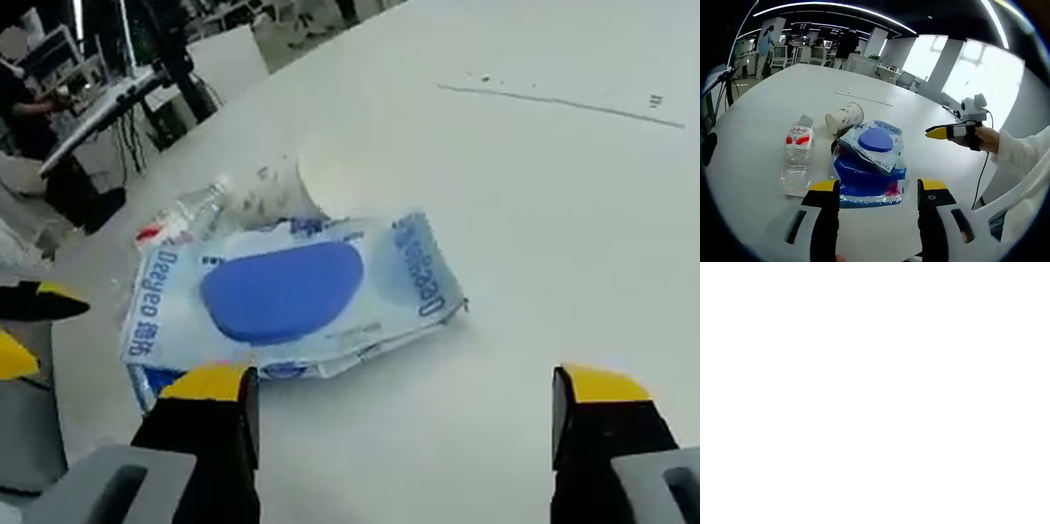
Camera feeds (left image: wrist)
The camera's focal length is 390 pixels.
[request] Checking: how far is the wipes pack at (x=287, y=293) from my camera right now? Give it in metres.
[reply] Maybe 0.232 m.
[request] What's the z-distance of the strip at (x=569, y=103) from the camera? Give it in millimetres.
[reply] Roughly 304 mm.
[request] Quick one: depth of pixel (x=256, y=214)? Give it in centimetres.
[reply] About 29.5 cm.
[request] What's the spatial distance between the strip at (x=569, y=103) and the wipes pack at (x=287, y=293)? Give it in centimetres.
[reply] approx 30.7 cm
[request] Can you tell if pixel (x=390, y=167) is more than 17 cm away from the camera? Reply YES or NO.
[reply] YES.
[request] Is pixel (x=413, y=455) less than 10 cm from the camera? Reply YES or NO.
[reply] NO.
